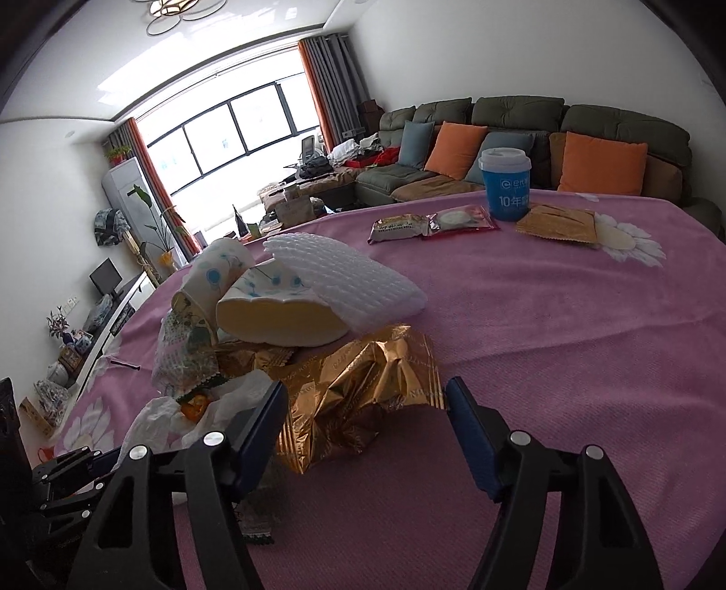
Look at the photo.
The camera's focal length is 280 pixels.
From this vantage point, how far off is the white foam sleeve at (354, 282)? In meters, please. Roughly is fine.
0.17 m
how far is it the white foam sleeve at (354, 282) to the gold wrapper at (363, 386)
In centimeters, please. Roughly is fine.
8 cm
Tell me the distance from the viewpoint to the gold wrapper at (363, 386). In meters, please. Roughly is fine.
0.11 m
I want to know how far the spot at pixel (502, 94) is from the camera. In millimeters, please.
1182 mm
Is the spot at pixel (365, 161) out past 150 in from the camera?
nope
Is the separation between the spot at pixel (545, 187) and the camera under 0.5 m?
nope
